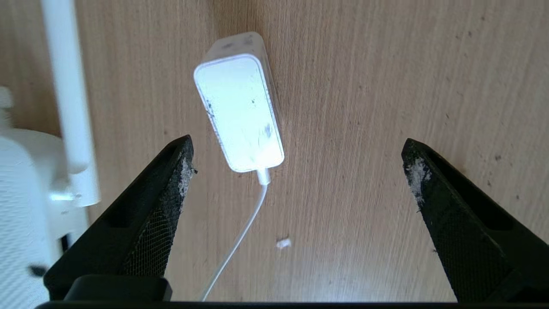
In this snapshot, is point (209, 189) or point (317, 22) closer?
point (317, 22)

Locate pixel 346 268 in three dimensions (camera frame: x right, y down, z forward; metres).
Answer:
(0.056, 0.086, 0.217)

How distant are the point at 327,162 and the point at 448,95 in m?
0.09

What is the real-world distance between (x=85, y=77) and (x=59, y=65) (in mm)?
15

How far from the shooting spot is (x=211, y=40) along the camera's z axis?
18.0 cm

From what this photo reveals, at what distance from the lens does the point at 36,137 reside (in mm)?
192

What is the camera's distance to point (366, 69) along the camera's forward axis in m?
0.18

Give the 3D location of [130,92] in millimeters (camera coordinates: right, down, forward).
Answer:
(-100, -46, 192)

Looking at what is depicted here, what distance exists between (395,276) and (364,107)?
0.13 meters

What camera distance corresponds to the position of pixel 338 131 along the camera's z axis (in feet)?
0.62

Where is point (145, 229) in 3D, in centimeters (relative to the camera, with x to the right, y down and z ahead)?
(-3.4, 1.9, 7.2)

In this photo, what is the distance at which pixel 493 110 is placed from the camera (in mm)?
179

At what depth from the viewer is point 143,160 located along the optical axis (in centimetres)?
20.5

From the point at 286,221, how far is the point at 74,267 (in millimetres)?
160

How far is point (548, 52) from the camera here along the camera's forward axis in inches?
6.62

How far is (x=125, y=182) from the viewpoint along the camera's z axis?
21.1 cm

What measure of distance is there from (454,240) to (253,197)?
0.14 metres

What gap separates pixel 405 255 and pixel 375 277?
0.03 metres

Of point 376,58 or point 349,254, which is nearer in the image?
point 376,58

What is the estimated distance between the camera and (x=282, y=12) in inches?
6.79
